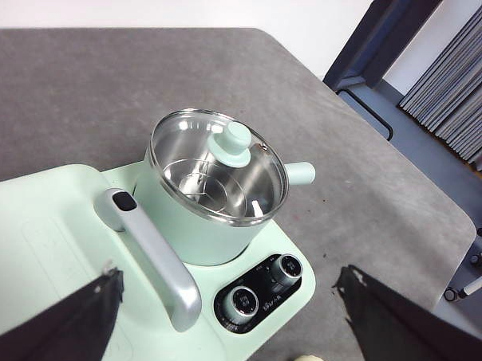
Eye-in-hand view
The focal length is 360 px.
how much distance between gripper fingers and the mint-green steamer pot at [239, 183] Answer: 11.5 in, roughly.
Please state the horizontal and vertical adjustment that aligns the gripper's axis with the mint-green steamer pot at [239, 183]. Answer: The gripper should go 0.3 in to the right and 2.6 in down.
